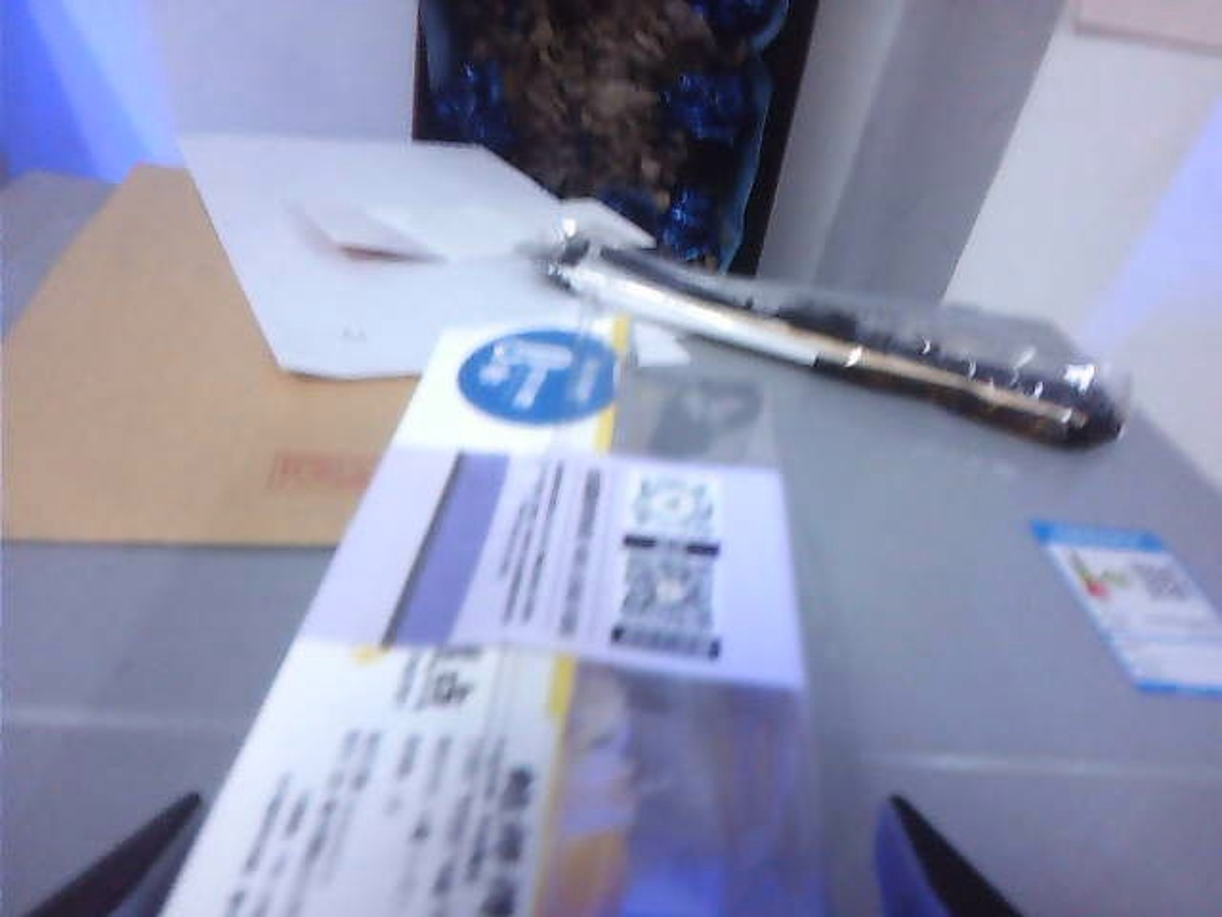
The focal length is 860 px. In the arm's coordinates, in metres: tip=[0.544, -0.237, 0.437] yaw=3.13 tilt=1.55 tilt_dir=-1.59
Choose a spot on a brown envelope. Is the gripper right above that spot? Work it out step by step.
Brown envelope: at (159, 428)
Spot straight below the gripper: (542, 808)
Error right in the image: about -0.106 m
Error up in the image: about 0.131 m
Image right, in the arm's axes = (cos(yaw), sin(yaw)) = (cos(3.13), sin(3.13)) = (-1.000, 0.012)
Image up, in the arm's axes = (-sin(yaw), cos(yaw)) = (-0.012, -1.000)
Move = error right * image right + error up * image up = -0.106 * (-1.000, 0.012) + 0.131 * (-0.012, -1.000) = (0.104, -0.132) m
Goal = tip + move = (0.544, -0.237) + (0.104, -0.132) = (0.648, -0.369) m
Length of the move = sqrt(0.104^2 + (-0.132)^2) = 0.168 m
Lined up (within 0.02 m)? 0.168 >= 0.02, so no
